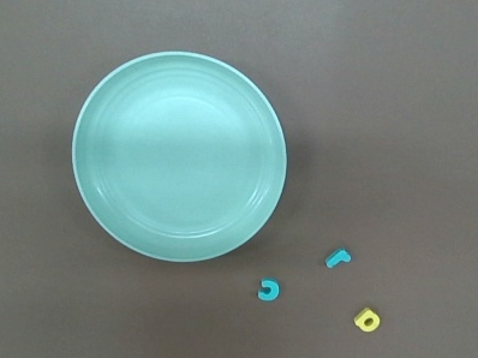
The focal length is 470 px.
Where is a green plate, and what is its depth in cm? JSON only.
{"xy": [180, 150], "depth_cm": 45.1}
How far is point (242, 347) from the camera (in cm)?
54.3
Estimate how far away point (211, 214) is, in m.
0.476
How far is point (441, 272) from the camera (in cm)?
52.1
